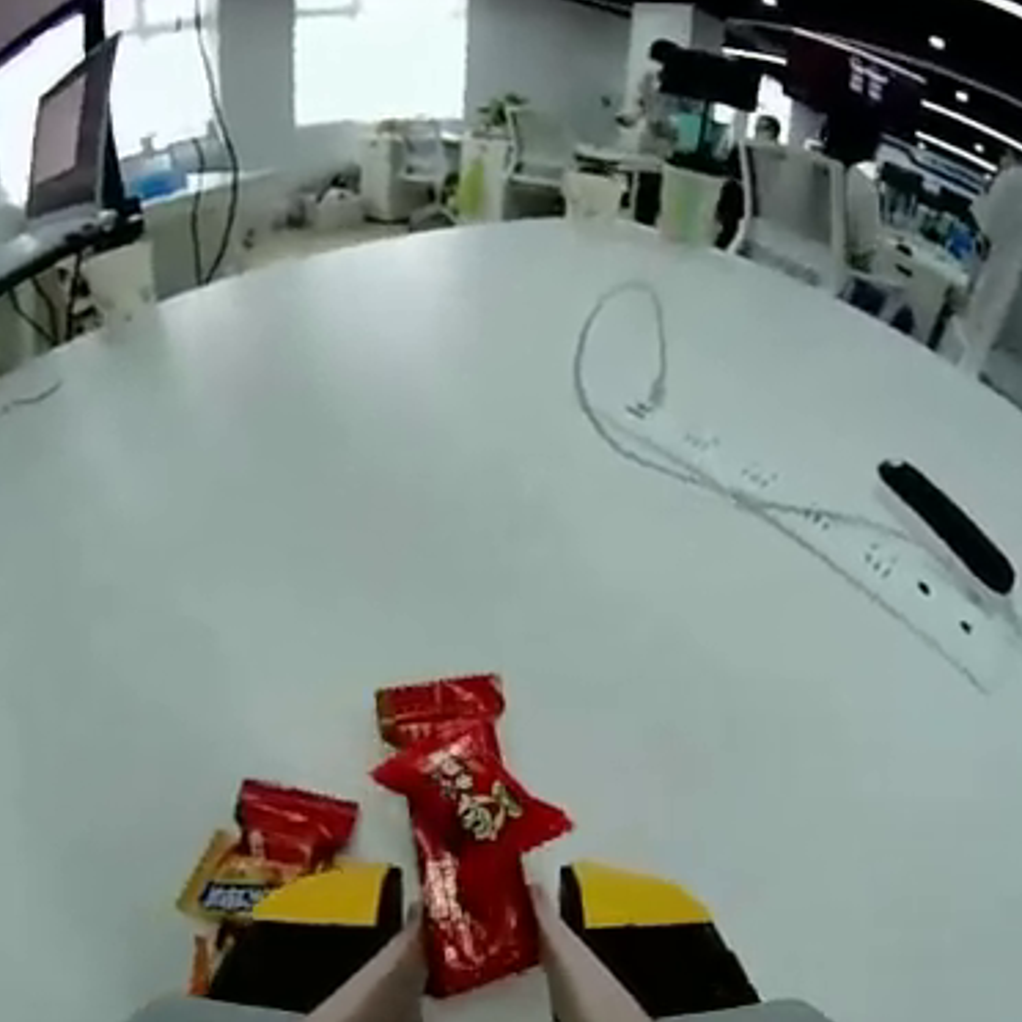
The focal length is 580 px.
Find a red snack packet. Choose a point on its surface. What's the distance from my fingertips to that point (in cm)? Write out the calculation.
Where the fingertips would meet: at (530, 833), depth: about 12.8 cm
Red snack packet: at (451, 699), depth: about 16.2 cm
Forward = object depth - fingertip depth = 16.2 - 12.8 = 3.4 cm
Right of the fingertips: about -2.0 cm
Down from the fingertips: about -2.7 cm
Distance = sqrt(forward^2 + right^2 + down^2) = sqrt(3.4^2 + (-2.0)^2 + (-2.7)^2) = 4.8 cm
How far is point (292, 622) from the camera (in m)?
0.215
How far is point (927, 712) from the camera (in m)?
0.192
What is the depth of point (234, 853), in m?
0.138
